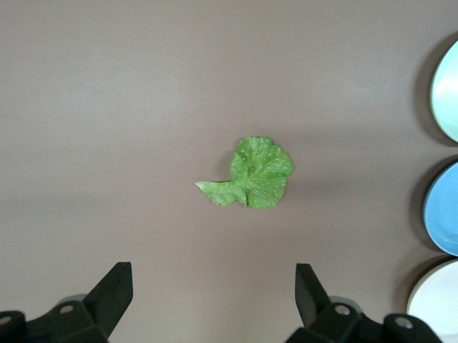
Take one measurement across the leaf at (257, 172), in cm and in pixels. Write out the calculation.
Physical size ~ 14.3 cm
Edges: (224, 205), (282, 149)
Size in the image = sqrt((282 - 224)**2 + (205 - 149)**2) = 81 px
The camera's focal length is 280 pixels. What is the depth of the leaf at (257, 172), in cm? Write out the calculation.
Depth = focal length * physical size / size in the image = 280 * 14.3 / 81 = 49.4 cm
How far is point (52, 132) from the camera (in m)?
0.468
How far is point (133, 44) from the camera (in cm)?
44.3
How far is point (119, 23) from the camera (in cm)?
43.6
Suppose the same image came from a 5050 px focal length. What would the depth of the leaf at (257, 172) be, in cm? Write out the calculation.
Depth = focal length * physical size / size in the image = 5050 * 14.3 / 81 = 891.5 cm
